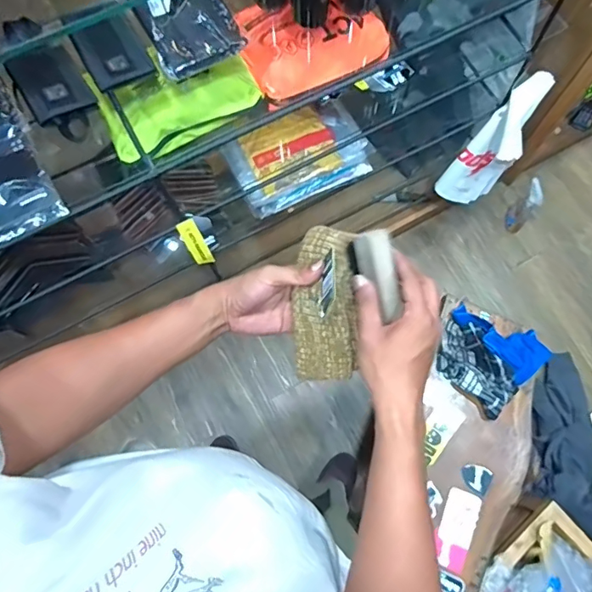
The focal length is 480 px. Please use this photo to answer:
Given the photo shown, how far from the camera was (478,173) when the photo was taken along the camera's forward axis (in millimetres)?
1320

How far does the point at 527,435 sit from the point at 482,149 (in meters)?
0.718

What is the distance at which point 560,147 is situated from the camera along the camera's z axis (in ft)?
5.487

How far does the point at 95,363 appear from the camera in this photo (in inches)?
18.56

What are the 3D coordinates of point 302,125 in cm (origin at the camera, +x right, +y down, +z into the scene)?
(1.6, -36.7, 103.8)

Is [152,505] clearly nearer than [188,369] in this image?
Yes

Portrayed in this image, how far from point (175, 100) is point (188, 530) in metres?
0.757

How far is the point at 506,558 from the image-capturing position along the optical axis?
3.613 feet

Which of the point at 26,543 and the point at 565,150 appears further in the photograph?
the point at 565,150

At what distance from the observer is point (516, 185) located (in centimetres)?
166.2

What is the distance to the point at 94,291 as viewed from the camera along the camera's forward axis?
1.060 metres

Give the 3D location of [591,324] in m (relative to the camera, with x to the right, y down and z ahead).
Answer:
(0.979, 0.092, 1.533)

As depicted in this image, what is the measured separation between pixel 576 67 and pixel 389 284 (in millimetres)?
1088

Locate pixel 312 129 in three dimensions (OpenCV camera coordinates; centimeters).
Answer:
(3.9, -36.2, 104.8)

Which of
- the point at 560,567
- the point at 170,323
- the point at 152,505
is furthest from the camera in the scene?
the point at 560,567

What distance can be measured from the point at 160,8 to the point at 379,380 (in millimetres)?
708

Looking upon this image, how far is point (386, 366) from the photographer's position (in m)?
0.438

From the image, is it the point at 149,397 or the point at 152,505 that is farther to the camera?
the point at 149,397

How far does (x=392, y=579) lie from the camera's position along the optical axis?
393 millimetres

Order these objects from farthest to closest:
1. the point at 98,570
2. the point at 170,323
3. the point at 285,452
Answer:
the point at 285,452 > the point at 170,323 > the point at 98,570

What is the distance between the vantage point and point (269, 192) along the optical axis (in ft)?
3.309

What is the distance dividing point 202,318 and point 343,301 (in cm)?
15.6

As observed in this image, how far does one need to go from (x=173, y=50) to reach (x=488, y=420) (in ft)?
3.009
